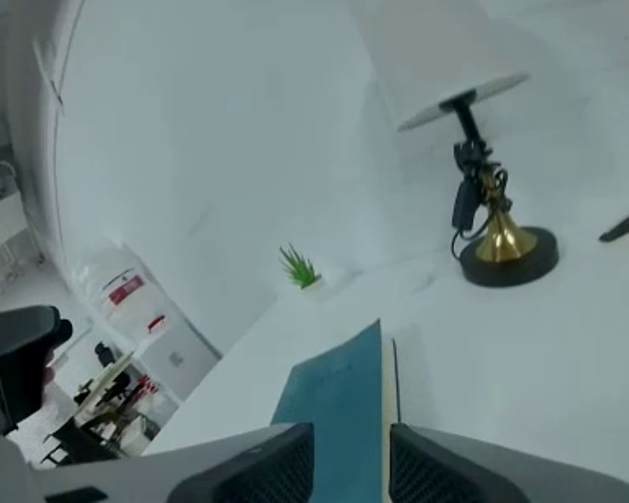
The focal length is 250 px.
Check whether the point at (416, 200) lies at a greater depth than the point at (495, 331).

Yes.

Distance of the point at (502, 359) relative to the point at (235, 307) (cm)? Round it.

84

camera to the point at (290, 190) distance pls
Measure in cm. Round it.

53

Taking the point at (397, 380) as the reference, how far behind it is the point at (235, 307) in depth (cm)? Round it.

65

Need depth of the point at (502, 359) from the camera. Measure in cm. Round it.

16

